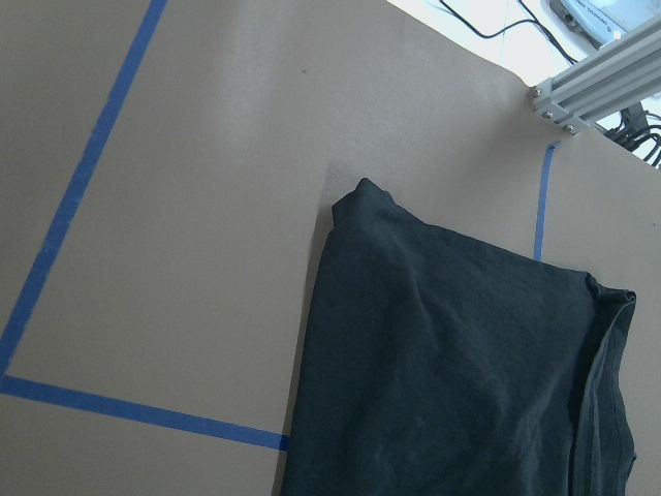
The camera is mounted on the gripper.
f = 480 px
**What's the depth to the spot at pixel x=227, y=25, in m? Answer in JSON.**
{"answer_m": 0.380}

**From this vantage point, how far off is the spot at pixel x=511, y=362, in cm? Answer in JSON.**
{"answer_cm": 42.6}

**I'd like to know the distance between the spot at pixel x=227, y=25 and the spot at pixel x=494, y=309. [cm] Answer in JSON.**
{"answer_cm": 32.9}

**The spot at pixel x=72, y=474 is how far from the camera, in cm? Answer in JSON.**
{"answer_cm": 27.6}

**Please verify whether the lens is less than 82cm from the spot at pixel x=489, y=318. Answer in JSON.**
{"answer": true}

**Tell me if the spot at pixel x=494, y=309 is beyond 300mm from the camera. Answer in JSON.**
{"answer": true}

